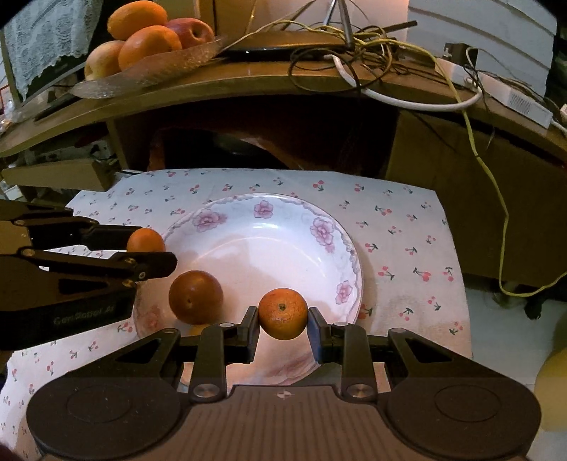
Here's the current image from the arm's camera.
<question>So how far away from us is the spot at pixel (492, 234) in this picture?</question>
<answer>11.6 in</answer>
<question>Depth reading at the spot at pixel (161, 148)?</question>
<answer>14.7 in</answer>
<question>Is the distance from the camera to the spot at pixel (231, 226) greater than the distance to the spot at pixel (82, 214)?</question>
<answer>no</answer>
